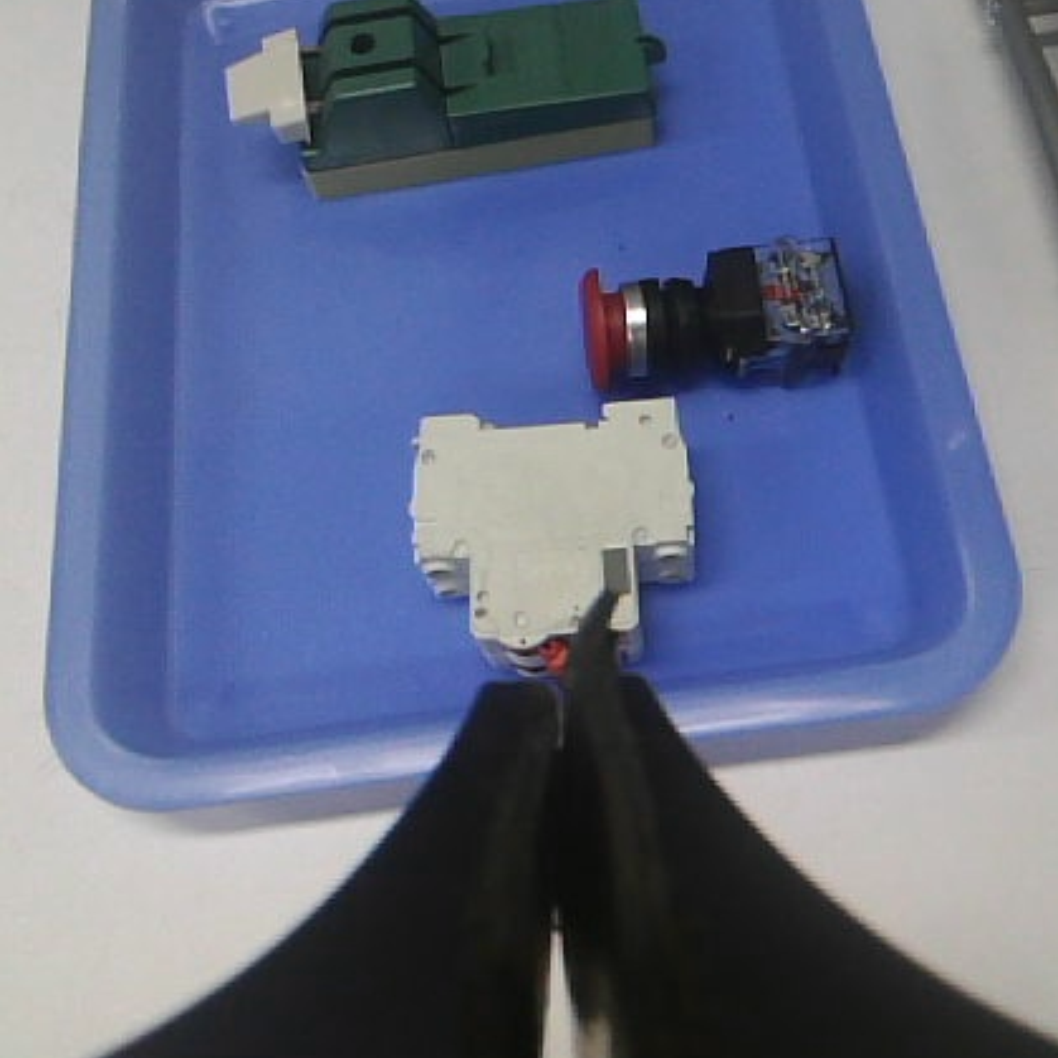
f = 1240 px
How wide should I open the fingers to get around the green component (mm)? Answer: 50 mm
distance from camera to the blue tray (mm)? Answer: 367 mm
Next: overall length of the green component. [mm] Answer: 117 mm
